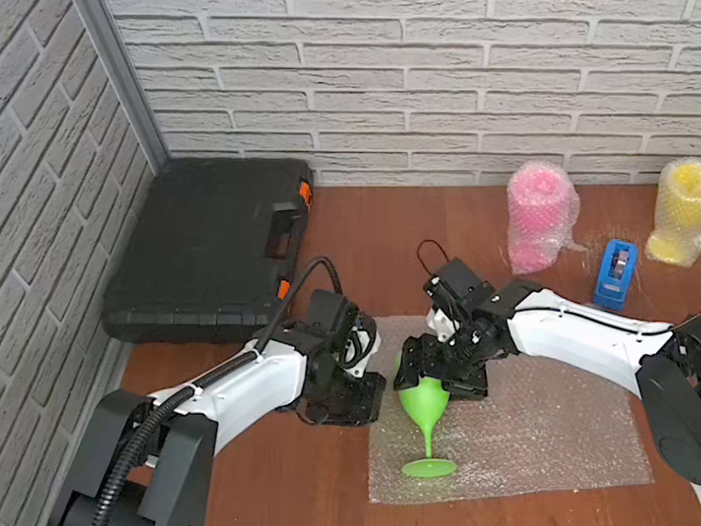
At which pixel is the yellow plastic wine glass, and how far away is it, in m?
(686, 207), 0.992 m
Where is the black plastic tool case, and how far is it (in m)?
(206, 254), 1.030 m
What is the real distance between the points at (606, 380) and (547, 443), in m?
0.329
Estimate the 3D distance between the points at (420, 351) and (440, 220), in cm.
37.7
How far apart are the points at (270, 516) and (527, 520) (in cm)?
34.7
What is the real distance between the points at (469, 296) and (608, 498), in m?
0.353
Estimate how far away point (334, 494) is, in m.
0.864
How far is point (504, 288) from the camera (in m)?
0.743
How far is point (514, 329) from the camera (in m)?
0.689
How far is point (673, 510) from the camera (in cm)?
85.6
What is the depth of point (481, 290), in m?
0.780
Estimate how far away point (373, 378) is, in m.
0.825
